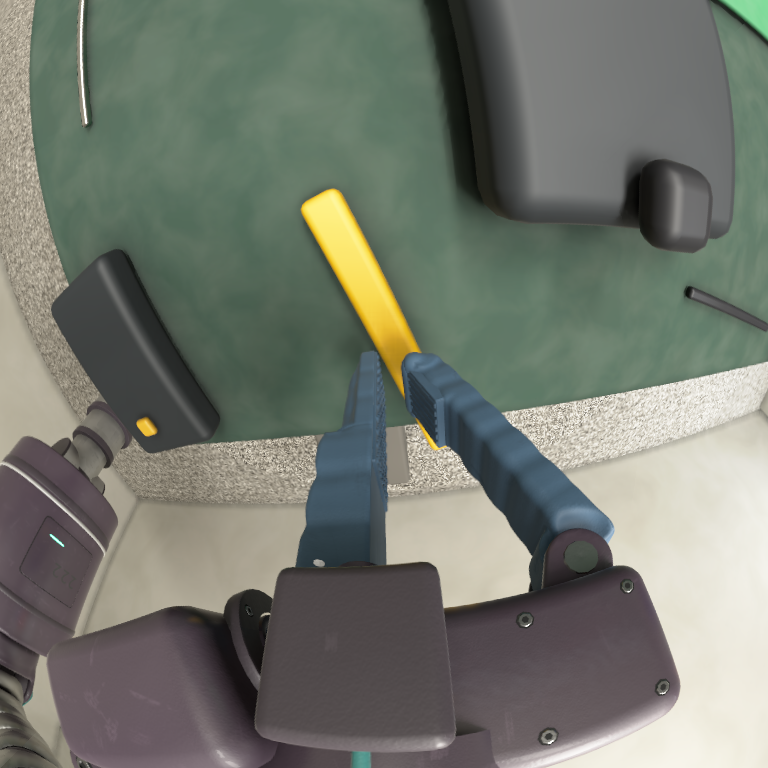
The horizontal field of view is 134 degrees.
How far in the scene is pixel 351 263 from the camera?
0.186 meters

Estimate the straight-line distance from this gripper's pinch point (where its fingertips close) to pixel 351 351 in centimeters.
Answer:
4.7

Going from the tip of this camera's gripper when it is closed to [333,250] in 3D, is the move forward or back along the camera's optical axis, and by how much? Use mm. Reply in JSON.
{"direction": "back", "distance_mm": 23}

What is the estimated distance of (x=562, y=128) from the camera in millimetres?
104

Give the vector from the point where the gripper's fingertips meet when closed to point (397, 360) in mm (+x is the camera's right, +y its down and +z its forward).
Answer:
(10, -11, 21)

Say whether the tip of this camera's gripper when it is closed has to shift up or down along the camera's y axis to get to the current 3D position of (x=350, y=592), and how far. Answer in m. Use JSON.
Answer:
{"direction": "down", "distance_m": 0.042}

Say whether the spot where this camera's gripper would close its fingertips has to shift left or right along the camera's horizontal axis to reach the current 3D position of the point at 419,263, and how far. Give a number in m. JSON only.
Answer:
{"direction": "right", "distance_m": 0.024}

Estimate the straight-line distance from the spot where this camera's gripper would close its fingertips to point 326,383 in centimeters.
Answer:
7.0

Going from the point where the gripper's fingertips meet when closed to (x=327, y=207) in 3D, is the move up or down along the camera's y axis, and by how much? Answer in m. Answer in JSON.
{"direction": "up", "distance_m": 0.095}

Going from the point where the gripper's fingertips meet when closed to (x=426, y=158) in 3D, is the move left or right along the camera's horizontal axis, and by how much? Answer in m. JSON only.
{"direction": "right", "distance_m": 0.027}

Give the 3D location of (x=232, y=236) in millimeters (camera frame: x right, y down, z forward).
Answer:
(-101, -99, 188)

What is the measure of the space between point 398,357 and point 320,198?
0.115m

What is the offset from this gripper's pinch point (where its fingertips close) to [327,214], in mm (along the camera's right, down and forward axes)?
(-31, -91, -35)

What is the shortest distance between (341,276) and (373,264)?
21mm

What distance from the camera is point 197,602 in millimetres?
1112

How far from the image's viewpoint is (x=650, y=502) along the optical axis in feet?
3.839

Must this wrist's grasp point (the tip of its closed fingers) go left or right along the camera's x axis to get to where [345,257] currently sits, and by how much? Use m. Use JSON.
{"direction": "left", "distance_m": 0.022}

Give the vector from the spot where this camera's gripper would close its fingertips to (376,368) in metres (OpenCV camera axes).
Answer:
(-0.003, -0.003, -0.026)

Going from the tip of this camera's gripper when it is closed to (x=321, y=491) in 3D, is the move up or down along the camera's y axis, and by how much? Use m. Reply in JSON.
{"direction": "down", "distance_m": 0.042}

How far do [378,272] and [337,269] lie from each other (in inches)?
0.98
